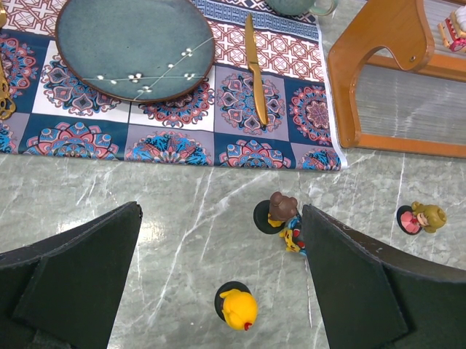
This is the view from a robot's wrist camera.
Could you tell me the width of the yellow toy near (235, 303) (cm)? 3.9 centimeters
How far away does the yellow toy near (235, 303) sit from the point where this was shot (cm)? 29.4 centimeters
